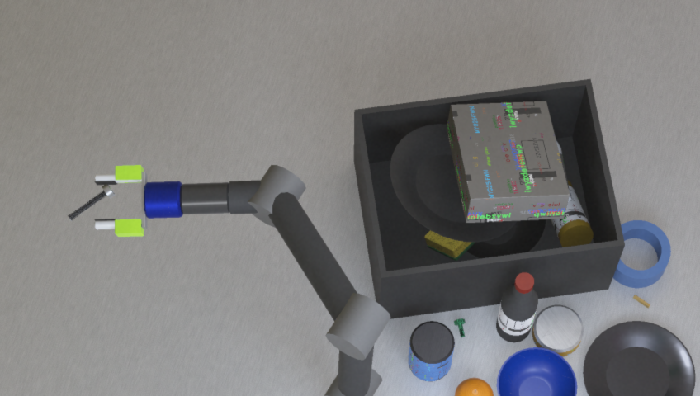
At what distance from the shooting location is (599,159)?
3354 millimetres

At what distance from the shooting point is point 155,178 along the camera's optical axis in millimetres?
3562

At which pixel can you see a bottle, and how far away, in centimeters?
[517,309], 331.1 centimeters

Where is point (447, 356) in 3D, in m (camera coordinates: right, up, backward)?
(0.161, -0.261, -3.331)

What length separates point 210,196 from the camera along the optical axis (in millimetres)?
3111

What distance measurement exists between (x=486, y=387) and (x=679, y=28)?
78.7cm

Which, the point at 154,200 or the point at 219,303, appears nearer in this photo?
the point at 154,200

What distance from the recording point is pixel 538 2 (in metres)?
3.693

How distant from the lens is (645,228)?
347.9cm

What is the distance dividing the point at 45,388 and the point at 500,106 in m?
0.902

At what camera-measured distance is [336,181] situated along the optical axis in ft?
11.683

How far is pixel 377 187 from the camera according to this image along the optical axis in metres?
3.554

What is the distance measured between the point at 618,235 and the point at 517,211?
170mm

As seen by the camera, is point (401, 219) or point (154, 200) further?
point (401, 219)

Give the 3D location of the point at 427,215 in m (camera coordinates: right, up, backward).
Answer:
(0.126, -0.029, -3.314)

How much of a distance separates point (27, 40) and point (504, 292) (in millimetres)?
1001

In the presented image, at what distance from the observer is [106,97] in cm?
361.9
